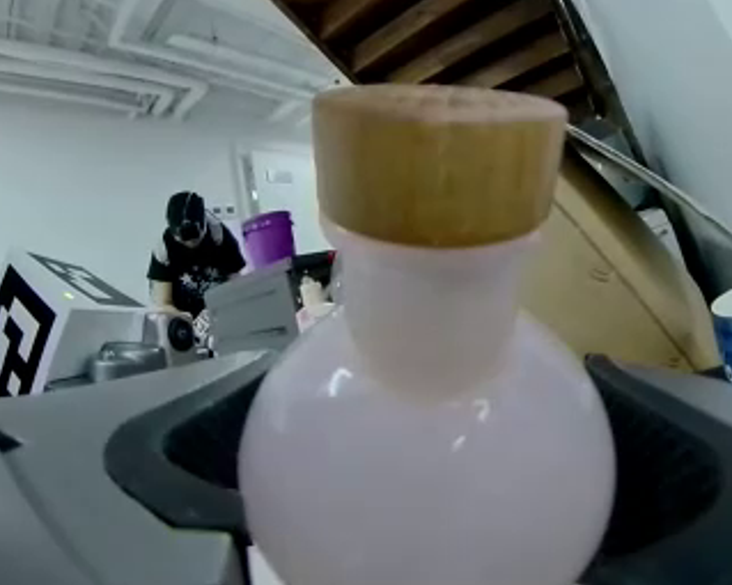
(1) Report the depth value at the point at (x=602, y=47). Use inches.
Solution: 52.3 inches.
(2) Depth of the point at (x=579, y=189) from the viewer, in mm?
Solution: 281 millimetres.
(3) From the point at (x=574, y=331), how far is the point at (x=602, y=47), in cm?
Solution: 204.1 centimetres.
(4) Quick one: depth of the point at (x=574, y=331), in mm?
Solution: 333 millimetres.
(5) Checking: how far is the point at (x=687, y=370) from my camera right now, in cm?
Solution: 27.8 centimetres.
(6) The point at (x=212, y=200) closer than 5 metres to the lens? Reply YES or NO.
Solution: YES.
